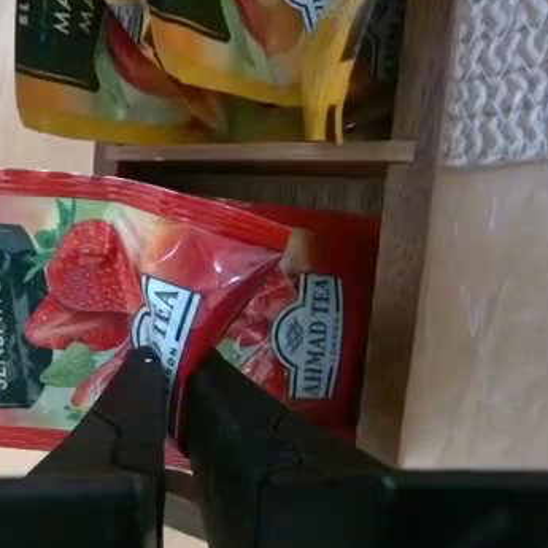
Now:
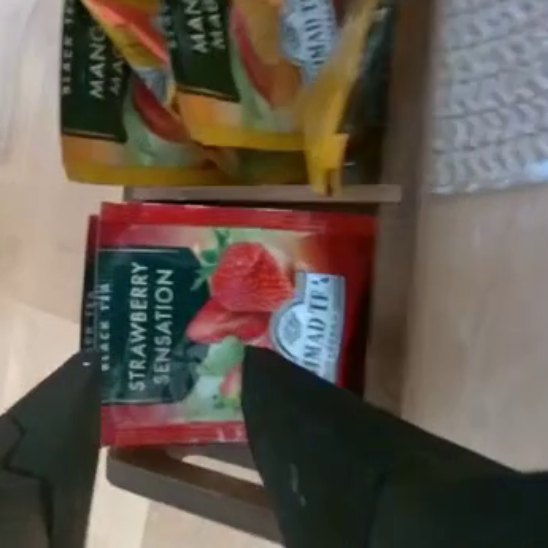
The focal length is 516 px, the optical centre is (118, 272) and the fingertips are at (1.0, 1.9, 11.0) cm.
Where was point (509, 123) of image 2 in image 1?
[537, 85]
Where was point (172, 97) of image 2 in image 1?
[146, 28]
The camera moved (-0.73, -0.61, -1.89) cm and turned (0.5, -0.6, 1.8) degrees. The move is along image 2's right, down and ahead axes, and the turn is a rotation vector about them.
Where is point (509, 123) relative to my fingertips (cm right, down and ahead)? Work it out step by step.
Same point in image 1: (537, 85)
Lens distortion: small
Corrected for the turn = (537, 85) rotated by (-0.5, 0.6, -1.8) degrees = (539, 75)
Shift in y = 75 − 123 = -48 px
Pixels from centre = 75 − 272 = -197 px
Depth = (focal length × move down − pixels from centre × move ahead) ÷ shift = (516 × (-0.61) − (-197) × (-1.89)) ÷ (-48) = (-314.76 − 372.33) ÷ (-48) = -687.09 ÷ (-48) = 14.3 cm
Right of the camera ≈ 11.0 cm
Down from the camera ≈ -4.2 cm
Offset = (right, down, depth) − fingertips = (11.0, -4.2, 14.3) − (1.0, 1.9, 11.0) = (10.0, -6.1, 3.3) cm
Would closing now pinch that exact spot? no
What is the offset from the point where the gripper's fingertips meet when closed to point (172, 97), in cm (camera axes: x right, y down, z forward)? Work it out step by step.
Same point in image 1: (146, 28)
Lens distortion: small
Corrected for the turn = (146, 28) rotated by (-0.5, 0.6, -1.8) degrees = (144, 33)
Shift in y = 33 − 97 = -64 px
Pixels from centre = 33 − 272 = -239 px
Depth = (focal length × move down − pixels from centre × move ahead) ÷ shift = (516 × (-0.61) − (-239) × (-1.89)) ÷ (-64) = (-314.76 − 451.71) ÷ (-64) = -766.47 ÷ (-64) = 12.0 cm
Right of the camera = (x − centre x) × depth ÷ focal length = (172 − 118) × 12.0 ÷ 516 = 1.3 cm
Down from the camera = (y − centre y) × depth ÷ focal length = (97 − 272) × 12.0 ÷ 516 = -4.1 cm
Offset = (right, down, depth) − fingertips = (1.3, -4.1, 12.0) − (1.0, 1.9, 11.0) = (0.3, -6.0, 1.0) cm
Would closing now pinch that exact spot? no
